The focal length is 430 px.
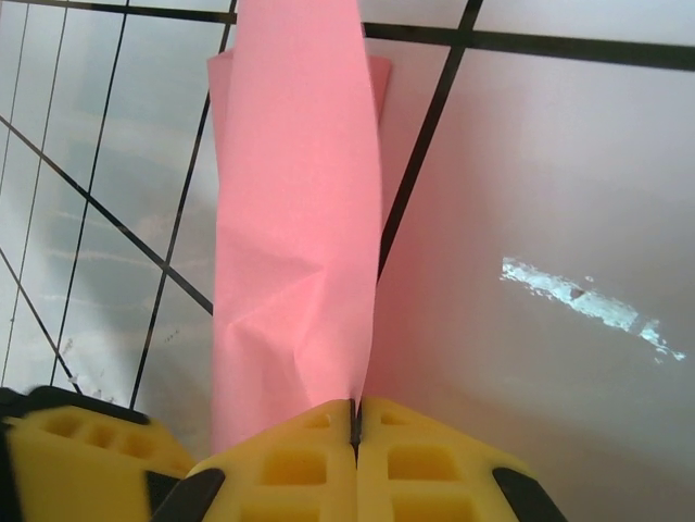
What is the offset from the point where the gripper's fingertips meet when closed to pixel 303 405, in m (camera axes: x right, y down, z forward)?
(-0.014, 0.004, 0.024)

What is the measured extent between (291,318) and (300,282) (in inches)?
0.44

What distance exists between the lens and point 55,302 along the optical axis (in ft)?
0.878

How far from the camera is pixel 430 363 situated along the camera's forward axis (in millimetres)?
99

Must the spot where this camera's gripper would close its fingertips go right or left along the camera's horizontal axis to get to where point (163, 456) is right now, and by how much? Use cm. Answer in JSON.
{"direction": "left", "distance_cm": 6.0}

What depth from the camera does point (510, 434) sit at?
0.087m

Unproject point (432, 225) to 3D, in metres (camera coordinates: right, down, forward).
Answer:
(0.020, -0.009, 0.100)

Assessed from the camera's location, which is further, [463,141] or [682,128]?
[463,141]

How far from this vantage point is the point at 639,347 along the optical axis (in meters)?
0.073

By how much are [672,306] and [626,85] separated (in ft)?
0.130

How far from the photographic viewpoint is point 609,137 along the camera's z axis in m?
0.077

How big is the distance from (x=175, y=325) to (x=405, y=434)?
0.127 m

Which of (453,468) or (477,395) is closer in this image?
(453,468)

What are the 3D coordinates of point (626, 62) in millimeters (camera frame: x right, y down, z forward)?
(50, -36, 76)

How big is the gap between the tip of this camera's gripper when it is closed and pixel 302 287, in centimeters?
4.1

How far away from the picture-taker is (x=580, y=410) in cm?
7.9

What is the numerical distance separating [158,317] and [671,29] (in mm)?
185

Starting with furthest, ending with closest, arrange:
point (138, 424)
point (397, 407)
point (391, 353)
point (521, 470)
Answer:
point (138, 424) > point (391, 353) > point (397, 407) > point (521, 470)

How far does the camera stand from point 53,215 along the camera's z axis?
0.278 metres

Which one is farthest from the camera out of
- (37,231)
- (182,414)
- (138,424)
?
(37,231)

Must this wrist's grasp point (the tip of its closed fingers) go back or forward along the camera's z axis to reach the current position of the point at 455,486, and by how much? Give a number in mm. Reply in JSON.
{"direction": "back", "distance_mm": 34}

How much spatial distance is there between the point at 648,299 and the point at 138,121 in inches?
8.35

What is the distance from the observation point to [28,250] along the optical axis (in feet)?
1.020

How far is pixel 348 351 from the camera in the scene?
0.105m

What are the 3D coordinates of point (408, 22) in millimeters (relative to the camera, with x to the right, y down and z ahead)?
(15, -61, 106)

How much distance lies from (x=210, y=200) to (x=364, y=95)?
0.270ft

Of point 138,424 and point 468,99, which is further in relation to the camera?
point 138,424
